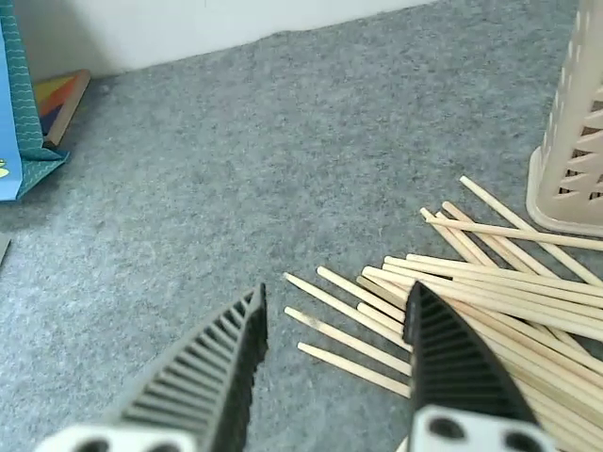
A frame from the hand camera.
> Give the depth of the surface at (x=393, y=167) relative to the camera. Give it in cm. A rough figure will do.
32
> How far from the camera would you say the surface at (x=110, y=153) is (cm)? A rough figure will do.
41
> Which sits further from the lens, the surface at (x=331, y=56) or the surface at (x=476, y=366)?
surface at (x=331, y=56)
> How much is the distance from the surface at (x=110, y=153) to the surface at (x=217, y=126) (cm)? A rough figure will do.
11
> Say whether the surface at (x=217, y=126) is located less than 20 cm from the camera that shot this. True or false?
false
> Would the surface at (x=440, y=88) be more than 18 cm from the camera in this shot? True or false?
true
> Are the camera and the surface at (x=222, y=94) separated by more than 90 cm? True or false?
false
